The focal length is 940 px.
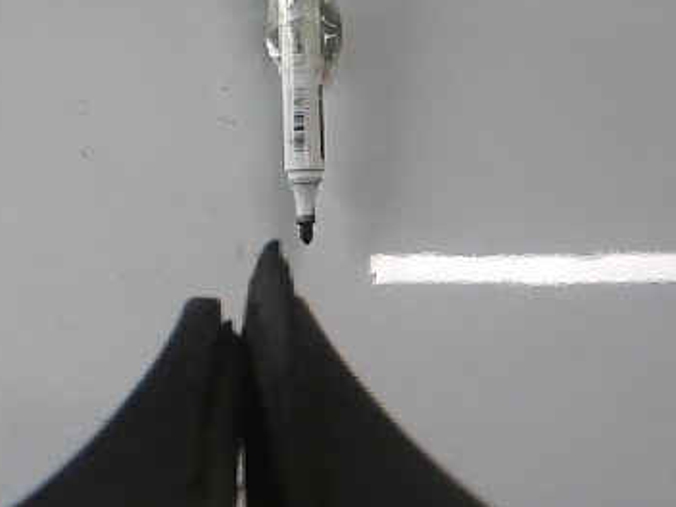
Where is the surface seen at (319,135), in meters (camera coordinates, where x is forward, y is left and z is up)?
(0.335, 0.006, 0.042)

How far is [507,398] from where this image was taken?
0.349m

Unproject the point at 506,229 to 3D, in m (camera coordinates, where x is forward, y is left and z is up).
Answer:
(0.352, -0.061, 0.009)

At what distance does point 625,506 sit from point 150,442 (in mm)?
298

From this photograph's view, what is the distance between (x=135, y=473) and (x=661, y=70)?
32.4 cm

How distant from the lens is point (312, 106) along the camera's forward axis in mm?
333

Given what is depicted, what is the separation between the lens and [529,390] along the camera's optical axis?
349 millimetres

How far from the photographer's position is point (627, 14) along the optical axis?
358 mm

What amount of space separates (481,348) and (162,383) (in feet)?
0.867

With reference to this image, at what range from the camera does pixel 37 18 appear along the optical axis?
350 millimetres

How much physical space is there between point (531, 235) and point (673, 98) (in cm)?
7.3

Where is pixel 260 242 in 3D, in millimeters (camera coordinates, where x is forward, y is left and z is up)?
(349, 29, 4)

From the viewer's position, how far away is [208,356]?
0.332 feet

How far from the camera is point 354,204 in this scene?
351 mm

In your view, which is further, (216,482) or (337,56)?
(337,56)

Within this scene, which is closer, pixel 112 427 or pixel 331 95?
pixel 112 427

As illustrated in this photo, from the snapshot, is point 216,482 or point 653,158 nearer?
point 216,482

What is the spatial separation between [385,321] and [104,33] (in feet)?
0.499

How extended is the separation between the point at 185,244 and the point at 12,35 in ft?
0.349

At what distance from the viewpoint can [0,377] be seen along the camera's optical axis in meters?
0.343

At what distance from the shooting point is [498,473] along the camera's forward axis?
0.347 meters
